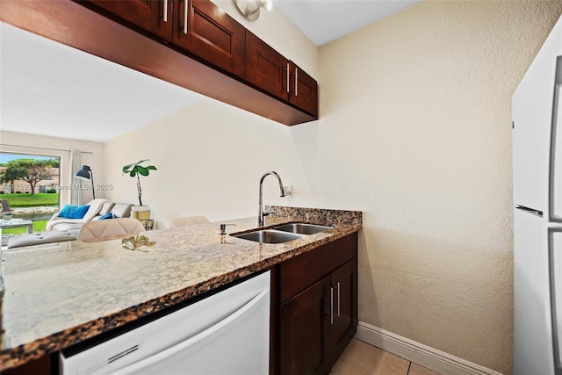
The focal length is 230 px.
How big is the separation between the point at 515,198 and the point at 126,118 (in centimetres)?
523

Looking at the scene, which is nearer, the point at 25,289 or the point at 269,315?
the point at 25,289

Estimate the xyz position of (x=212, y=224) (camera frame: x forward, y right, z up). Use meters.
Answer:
(1.84, -0.54, -0.29)

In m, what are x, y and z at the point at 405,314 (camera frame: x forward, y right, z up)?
(1.71, 0.91, -0.93)

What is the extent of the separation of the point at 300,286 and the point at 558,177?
1060 millimetres

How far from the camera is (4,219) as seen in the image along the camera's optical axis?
1077 millimetres

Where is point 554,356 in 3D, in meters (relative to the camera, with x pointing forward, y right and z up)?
(0.77, 0.91, -0.56)

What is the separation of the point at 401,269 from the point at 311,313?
886mm

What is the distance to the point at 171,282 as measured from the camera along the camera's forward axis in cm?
71

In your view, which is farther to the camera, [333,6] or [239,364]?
[333,6]

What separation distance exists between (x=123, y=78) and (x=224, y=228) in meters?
2.61

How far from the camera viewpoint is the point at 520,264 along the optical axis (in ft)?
3.72

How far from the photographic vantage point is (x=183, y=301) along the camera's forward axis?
2.31ft

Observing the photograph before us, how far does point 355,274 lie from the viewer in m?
1.85

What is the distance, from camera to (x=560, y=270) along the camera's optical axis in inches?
29.7

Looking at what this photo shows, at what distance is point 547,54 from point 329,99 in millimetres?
1392

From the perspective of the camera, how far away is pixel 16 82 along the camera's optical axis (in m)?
2.86

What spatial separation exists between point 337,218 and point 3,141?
668cm

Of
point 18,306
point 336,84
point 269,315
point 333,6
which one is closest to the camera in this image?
point 18,306

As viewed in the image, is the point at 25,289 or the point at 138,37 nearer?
the point at 25,289

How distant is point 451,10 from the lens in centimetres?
156

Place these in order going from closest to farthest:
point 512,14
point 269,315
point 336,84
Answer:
point 269,315 → point 512,14 → point 336,84

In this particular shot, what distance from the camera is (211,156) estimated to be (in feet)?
10.2
